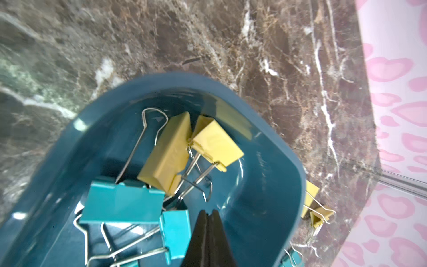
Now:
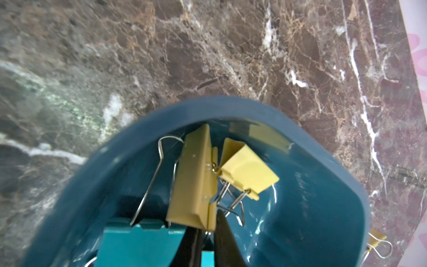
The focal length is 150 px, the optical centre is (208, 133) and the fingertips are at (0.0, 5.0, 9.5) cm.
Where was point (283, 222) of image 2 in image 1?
[246, 196]
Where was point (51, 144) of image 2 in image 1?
[44, 97]
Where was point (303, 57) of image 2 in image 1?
[275, 49]
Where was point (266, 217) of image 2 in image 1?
[233, 193]
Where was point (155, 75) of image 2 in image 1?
[145, 46]
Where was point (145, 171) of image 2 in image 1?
[130, 137]
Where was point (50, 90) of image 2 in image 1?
[46, 46]
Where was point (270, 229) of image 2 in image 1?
[235, 203]
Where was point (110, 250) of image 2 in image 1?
[97, 201]
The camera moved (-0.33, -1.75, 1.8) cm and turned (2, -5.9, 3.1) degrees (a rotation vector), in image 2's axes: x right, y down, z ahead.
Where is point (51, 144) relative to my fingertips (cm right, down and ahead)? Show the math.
In image 1: (44, 97)
Lens distortion: small, but non-square pixels can throw off triangulation
Depth by eye: about 8.0 cm
Right of the camera = (x - centre x) * depth / focal length = (51 - 208) * 8.0 / 150 = -8.4 cm
Down from the camera = (y - centre y) * depth / focal length = (144 - 133) * 8.0 / 150 = 0.6 cm
Offset = (right, down, depth) - fingertips = (-8.4, 0.6, 8.0) - (0.0, 5.0, 9.5) = (-8.4, -4.4, -1.5) cm
Between the fingers? no
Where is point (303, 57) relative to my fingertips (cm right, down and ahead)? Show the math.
In image 1: (275, 49)
Lens distortion: small
Corrected for the turn = (275, 49) rotated by (-2, 5.9, -3.1) degrees = (288, 48)
Parallax in x = 288 - 303 = -15 px
Pixels from centre = 288 - 208 = 80 px
Depth = (focal length * move right - pixels from centre * move ahead) / parallax = (150 * (-0.33) - 80 * 1.8) / (-15) = (-49.5 - 144) / (-15) = -193.5 / (-15) = 12.9 cm
Right of the camera: about 8.2 cm
Down from the camera: about -6.1 cm
Offset = (right, down, depth) - fingertips = (8.2, -6.1, 12.9) - (0.0, 5.0, 9.5) = (8.2, -11.1, 3.4) cm
Between the fingers? no
